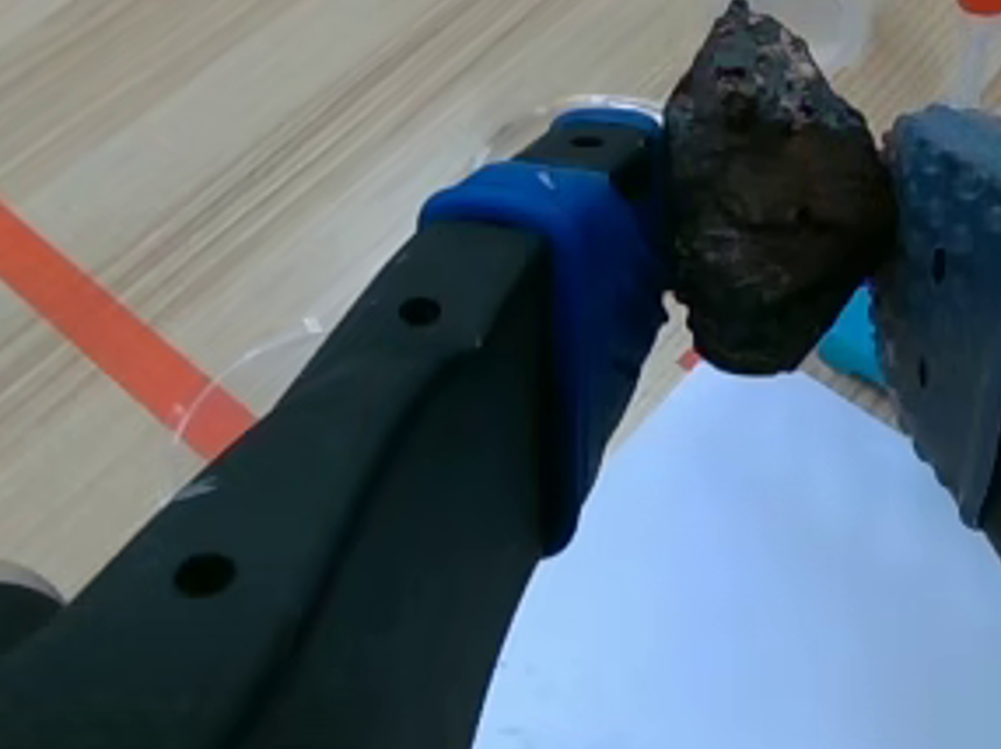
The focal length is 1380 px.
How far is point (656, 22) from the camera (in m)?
0.536
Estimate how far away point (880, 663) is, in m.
0.366
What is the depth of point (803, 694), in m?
0.361
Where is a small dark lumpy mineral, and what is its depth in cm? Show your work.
Location: (782, 194)
Opposite edges: (668, 190), (885, 181)
Apparent size = √((885 - 668)² + (190 - 181)²) = 217 px
Physical size ≈ 2.2 cm
Depth = focal length × physical size / apparent size = 1380 × 2.2 / 217 = 14.0 cm
